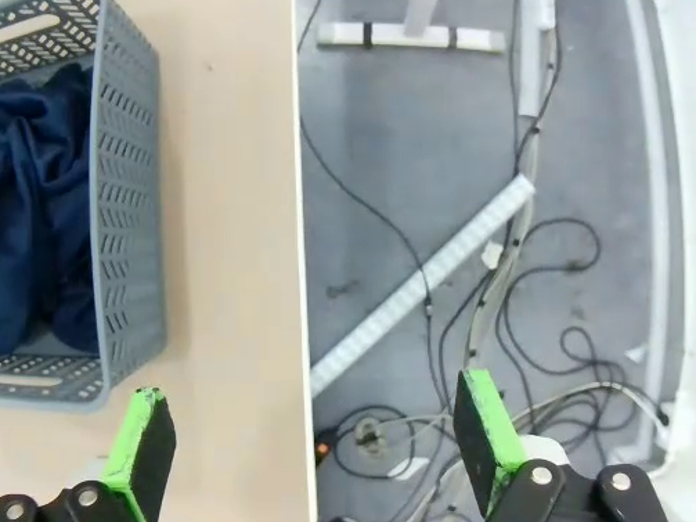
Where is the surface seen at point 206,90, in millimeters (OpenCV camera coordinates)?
(-126, -154, 423)

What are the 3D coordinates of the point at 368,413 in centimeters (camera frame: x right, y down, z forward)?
(5.7, 40.8, 130.6)

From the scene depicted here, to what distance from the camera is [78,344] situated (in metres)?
0.398

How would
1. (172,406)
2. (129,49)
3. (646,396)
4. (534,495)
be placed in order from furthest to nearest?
(646,396) > (172,406) > (129,49) > (534,495)

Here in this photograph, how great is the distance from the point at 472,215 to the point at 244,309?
95.4 cm

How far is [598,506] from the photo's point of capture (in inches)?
3.27

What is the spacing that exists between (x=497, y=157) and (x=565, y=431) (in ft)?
2.542

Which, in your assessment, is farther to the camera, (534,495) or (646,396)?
(646,396)

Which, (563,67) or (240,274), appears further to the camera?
(563,67)

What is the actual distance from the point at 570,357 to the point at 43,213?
4.208 ft

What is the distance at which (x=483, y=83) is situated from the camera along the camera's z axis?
126.6 centimetres

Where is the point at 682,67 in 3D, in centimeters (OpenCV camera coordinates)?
(91.7, -53.4, 108.8)

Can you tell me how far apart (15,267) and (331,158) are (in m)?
1.007

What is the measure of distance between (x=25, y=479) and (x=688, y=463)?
1.439 meters

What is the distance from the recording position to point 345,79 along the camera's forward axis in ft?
4.173

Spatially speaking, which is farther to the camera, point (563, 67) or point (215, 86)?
point (563, 67)

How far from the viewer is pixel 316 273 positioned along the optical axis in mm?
1277

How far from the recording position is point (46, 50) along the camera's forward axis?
1.257ft

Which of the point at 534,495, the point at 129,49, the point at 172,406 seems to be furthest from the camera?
the point at 172,406

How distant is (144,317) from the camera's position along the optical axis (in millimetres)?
366

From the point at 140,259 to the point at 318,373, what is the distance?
38.18 inches

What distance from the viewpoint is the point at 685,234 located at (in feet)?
3.802

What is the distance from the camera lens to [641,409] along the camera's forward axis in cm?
123.4
